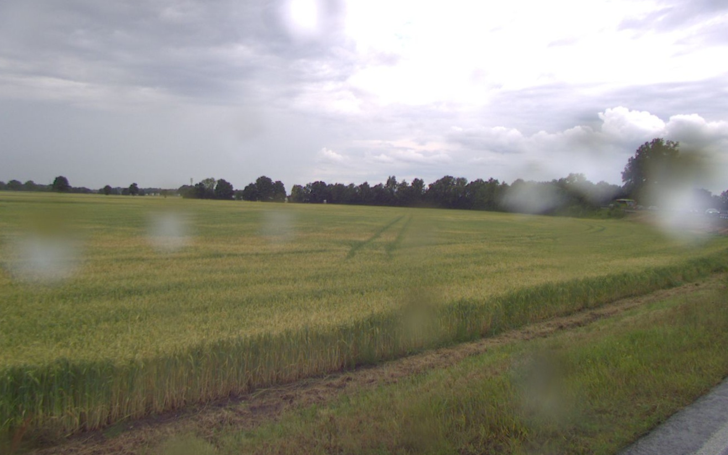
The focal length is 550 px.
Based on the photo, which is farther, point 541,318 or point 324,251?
point 324,251

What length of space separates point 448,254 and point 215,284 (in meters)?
13.5

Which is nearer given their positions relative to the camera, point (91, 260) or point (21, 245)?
point (91, 260)

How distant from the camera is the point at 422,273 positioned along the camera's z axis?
1617 centimetres

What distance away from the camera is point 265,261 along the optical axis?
1897cm

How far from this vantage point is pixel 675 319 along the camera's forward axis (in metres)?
9.33

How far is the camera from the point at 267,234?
35045 mm

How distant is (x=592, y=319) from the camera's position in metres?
12.0

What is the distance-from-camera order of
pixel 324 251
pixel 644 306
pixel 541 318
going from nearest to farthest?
pixel 541 318 → pixel 644 306 → pixel 324 251

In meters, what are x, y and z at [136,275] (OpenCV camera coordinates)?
(-5.84, 1.19, 13.58)

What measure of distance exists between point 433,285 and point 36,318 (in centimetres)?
881

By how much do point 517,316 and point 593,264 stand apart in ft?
33.4

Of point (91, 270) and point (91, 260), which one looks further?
point (91, 260)

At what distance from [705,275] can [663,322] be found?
14425 millimetres

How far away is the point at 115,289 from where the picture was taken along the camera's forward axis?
11.0 meters

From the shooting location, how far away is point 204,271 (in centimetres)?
1512

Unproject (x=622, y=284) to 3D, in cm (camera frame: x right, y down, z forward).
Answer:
(717, 153, 1628)

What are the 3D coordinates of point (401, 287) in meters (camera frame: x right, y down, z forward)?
(0.84, 1.33, 12.96)

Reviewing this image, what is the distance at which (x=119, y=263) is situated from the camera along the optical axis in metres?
16.2

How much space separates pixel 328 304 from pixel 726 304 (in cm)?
689

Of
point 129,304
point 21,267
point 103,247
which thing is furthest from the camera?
point 103,247

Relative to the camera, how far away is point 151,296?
34.3 ft

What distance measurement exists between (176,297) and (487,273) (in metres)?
9.62
